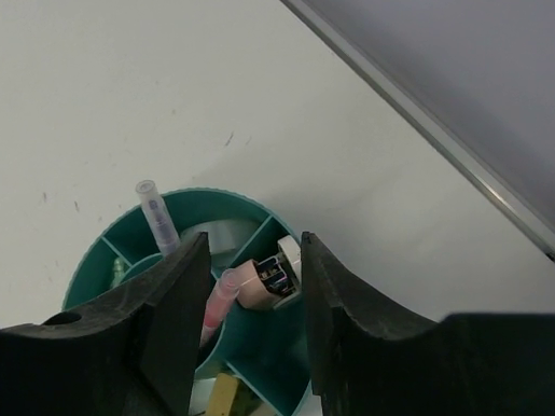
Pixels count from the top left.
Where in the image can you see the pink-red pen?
(x=220, y=303)

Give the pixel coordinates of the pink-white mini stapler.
(x=274, y=278)

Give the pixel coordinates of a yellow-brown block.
(x=225, y=398)

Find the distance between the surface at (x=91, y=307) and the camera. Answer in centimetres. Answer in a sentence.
The estimated depth of the surface at (x=91, y=307) from the camera is 8 centimetres.

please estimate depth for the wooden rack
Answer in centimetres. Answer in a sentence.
There isn't a wooden rack in this view.

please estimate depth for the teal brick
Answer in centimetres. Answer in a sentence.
I can't find the teal brick in this picture.

